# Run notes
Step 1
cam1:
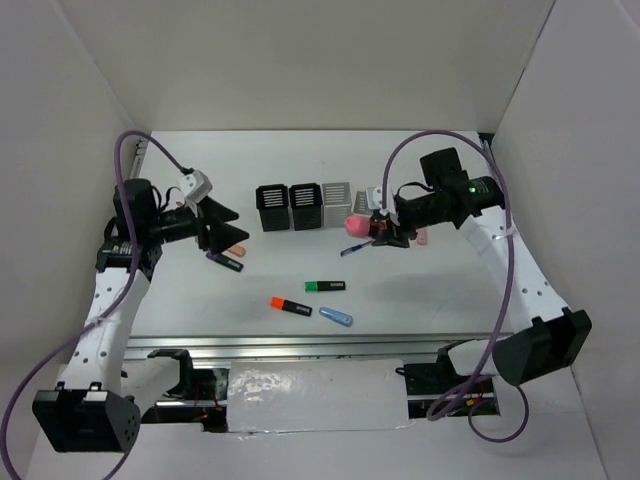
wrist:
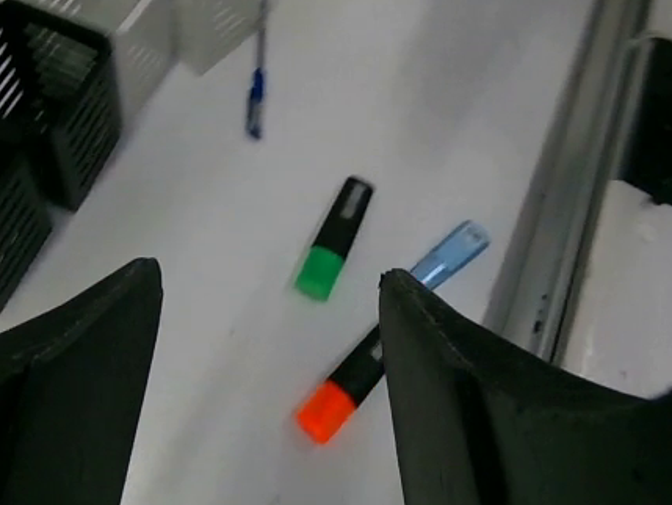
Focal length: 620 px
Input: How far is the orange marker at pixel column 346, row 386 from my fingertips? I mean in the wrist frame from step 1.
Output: About 0.274 metres.
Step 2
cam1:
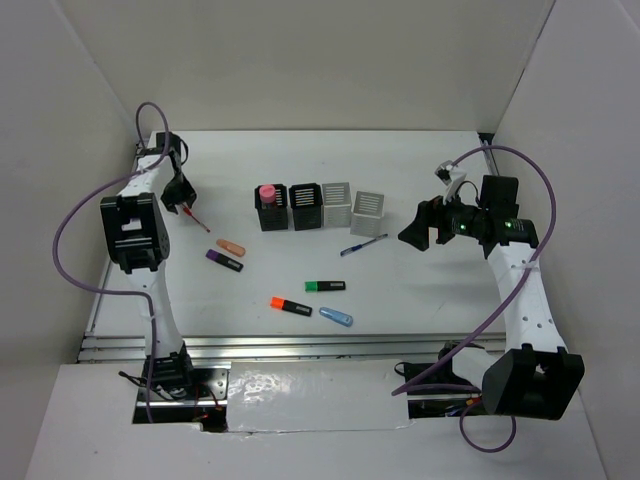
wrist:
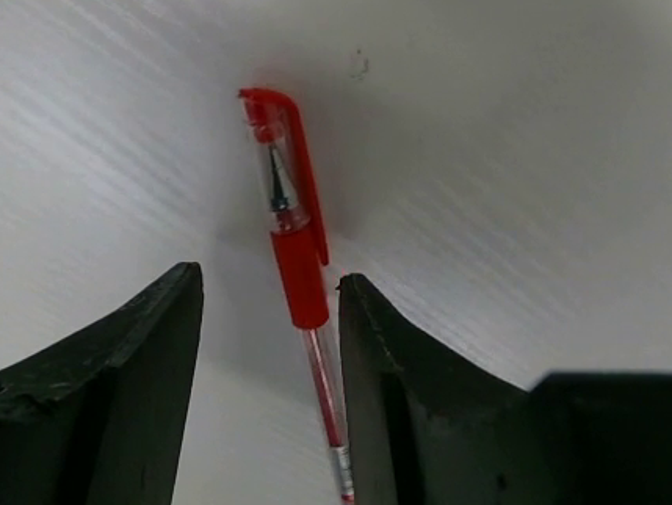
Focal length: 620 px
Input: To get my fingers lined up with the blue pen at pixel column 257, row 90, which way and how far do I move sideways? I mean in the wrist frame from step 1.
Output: Left by 0.025 metres.
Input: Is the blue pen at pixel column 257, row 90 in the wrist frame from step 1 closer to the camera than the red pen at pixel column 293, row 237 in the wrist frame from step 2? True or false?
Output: False.
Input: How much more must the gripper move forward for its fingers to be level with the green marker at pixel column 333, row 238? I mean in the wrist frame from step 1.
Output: About 0.188 metres.
